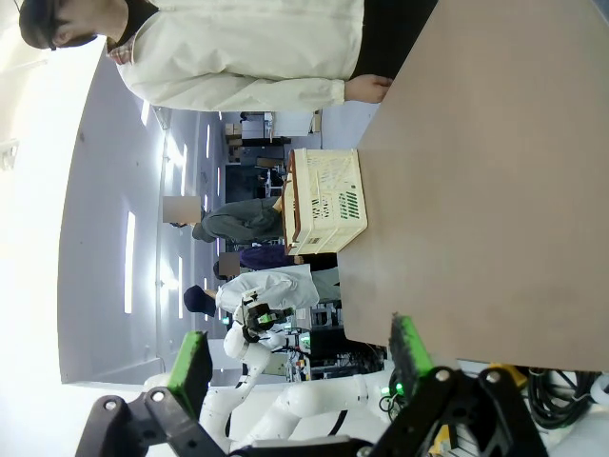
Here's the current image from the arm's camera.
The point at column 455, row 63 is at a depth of 0.471 meters.
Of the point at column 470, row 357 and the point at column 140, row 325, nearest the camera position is the point at column 470, row 357.
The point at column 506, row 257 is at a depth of 0.400 meters.
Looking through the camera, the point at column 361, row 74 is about 0.826 meters away.
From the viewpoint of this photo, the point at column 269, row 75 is 0.785 meters away.
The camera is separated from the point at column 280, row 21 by 0.684 meters.
